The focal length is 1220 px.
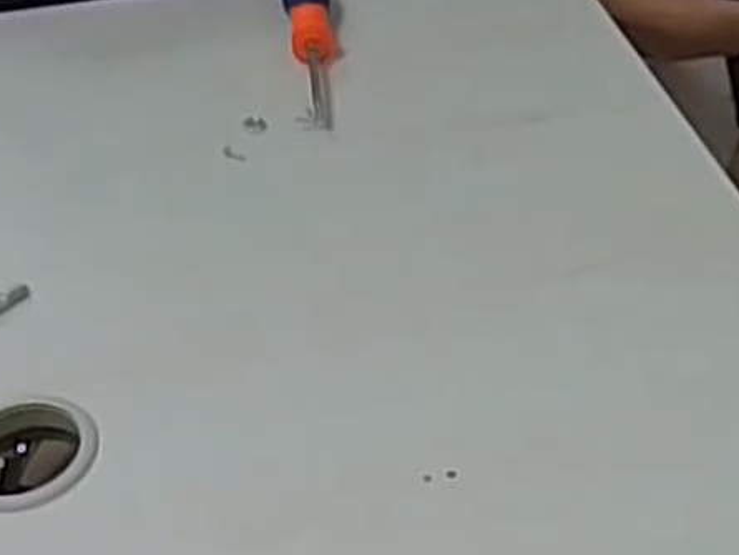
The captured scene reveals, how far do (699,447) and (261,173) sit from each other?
11.45 inches

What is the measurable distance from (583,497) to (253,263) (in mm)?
213

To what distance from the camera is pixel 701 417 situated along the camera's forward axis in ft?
1.820

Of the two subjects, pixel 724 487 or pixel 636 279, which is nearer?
pixel 724 487

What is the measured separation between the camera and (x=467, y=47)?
77.6cm

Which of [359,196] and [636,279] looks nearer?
[636,279]

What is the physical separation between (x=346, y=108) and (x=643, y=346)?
0.827ft

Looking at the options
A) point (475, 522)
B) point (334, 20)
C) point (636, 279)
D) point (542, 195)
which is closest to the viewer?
point (475, 522)

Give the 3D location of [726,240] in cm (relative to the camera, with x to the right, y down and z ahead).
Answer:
(18.0, -1.9, 61.4)

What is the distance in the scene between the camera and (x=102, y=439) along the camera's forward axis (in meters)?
0.554

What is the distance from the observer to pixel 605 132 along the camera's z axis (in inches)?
27.53

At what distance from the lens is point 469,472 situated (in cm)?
54.3

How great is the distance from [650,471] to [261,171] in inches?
11.09

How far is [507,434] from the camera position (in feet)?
1.819

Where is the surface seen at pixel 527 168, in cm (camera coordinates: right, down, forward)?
(8.7, -6.0, 67.8)

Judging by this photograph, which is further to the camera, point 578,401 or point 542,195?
point 542,195

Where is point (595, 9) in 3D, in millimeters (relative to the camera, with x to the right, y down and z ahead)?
(148, -176, 808)

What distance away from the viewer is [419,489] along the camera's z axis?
535mm

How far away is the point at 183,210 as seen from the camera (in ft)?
2.191

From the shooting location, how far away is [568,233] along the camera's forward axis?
627mm

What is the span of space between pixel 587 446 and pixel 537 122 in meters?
0.233

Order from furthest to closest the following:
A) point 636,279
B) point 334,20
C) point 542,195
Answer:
1. point 334,20
2. point 542,195
3. point 636,279

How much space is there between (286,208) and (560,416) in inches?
7.95
